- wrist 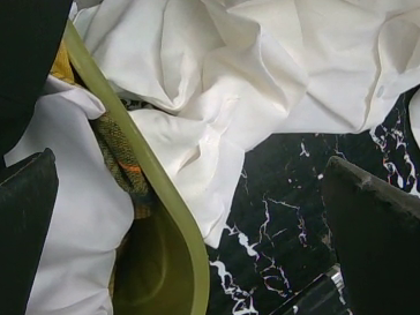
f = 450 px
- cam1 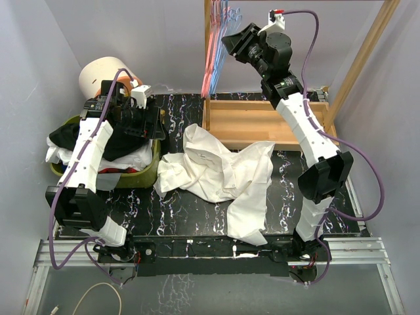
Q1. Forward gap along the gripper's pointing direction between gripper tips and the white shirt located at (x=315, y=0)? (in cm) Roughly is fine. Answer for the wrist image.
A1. 23 centimetres

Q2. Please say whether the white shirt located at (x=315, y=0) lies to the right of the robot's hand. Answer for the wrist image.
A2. yes

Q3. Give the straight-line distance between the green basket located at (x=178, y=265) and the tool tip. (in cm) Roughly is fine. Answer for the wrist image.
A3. 11 centimetres

